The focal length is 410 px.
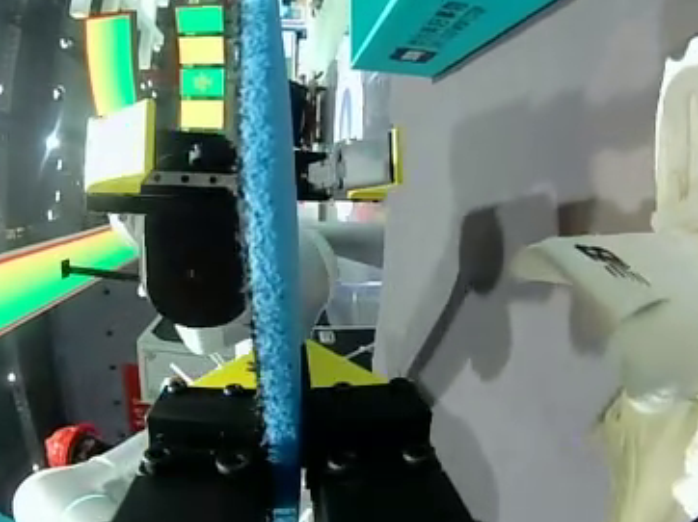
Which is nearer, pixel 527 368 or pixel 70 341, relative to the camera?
pixel 527 368

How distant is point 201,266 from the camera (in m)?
0.21

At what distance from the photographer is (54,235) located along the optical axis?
591.5cm

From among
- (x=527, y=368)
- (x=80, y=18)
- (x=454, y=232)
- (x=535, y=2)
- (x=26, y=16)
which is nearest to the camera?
(x=535, y=2)

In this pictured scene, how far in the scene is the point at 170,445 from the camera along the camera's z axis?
0.07m

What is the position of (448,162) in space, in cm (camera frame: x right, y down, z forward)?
(14.8, -13.9, 57.7)

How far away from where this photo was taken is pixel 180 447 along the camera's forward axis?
0.07m

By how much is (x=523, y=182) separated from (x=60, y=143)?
7.61m

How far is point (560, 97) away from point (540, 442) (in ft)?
1.03

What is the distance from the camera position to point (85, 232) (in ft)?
21.73

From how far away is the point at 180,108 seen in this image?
6922mm

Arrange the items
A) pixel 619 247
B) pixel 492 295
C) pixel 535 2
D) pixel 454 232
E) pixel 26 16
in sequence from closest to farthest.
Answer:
pixel 619 247, pixel 535 2, pixel 492 295, pixel 454 232, pixel 26 16

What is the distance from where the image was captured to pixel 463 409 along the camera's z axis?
50.3cm

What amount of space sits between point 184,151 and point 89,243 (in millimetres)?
8076

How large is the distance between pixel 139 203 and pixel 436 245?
50.5 centimetres

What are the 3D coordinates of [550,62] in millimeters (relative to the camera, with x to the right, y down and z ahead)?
(196, -173, 316)

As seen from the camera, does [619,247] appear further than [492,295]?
No

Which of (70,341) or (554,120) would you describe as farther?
(70,341)

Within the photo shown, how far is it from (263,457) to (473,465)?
0.47m

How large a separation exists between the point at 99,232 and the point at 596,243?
27.481 feet

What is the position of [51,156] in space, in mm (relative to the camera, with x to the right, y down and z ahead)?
(-5064, -1634, 5474)

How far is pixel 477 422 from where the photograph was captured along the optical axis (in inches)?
18.26

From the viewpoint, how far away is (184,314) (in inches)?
8.31
